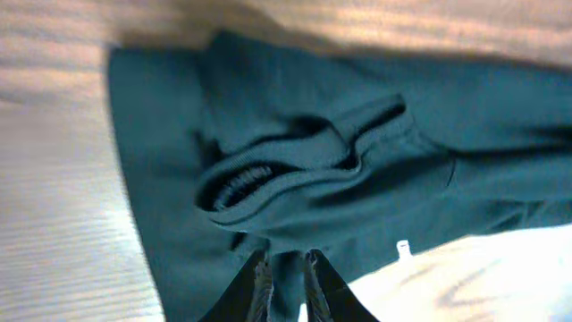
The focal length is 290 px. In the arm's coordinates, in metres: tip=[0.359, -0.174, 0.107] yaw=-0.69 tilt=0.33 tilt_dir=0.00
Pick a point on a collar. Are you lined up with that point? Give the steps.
Collar: at (295, 170)
Going straight down, the gripper lands at: (245, 171)
Gap right in the image ≈ 0.035 m
Gap up in the image ≈ -0.001 m
Image right, in the arm's axes = (cos(yaw), sin(yaw)) = (cos(-0.69), sin(-0.69)) = (0.771, -0.637)
Image up, in the arm's axes = (-sin(yaw), cos(yaw)) = (0.637, 0.771)
Move = gap right × image right + gap up × image up = 0.035 × (0.771, -0.637) + (-0.001) × (0.637, 0.771) = (0.026, -0.023) m
New position = tip + move = (0.359, -0.174) + (0.026, -0.023) = (0.385, -0.197) m
Length of the move = √(0.026² + (-0.023)²) = 0.035 m
Lined up (within 0.02 m)? 0.035 ≥ 0.02, so no
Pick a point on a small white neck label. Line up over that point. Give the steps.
Small white neck label: at (402, 248)
Going straight down, the gripper lands at: (245, 171)
Gap right in the image ≈ 0.139 m
Gap up in the image ≈ -0.081 m
Image right, in the arm's axes = (cos(yaw), sin(yaw)) = (cos(-0.69), sin(-0.69)) = (0.771, -0.637)
Image up, in the arm's axes = (-sin(yaw), cos(yaw)) = (0.637, 0.771)
Move = gap right × image right + gap up × image up = 0.139 × (0.771, -0.637) + (-0.081) × (0.637, 0.771) = (0.056, -0.151) m
New position = tip + move = (0.359, -0.174) + (0.056, -0.151) = (0.415, -0.325) m
Length of the move = √(0.056² + (-0.151)²) = 0.161 m
Lined up already (within 0.02 m)? 0.161 ≥ 0.02, so no
